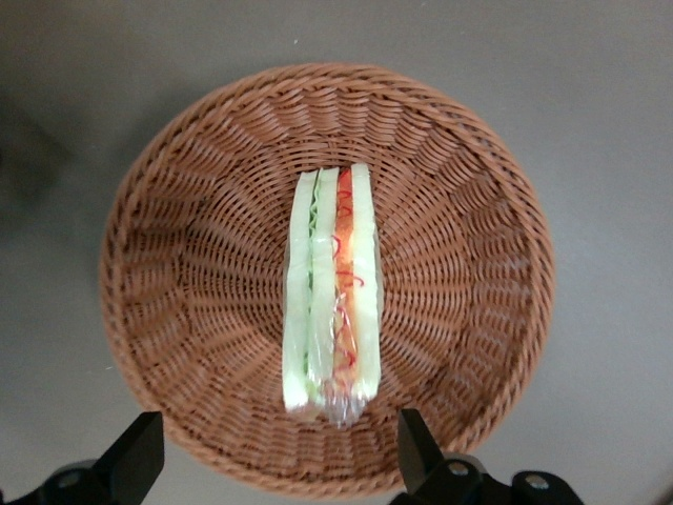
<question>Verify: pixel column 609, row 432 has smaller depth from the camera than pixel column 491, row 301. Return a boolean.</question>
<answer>False</answer>
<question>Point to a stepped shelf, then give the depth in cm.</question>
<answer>Not visible.</answer>
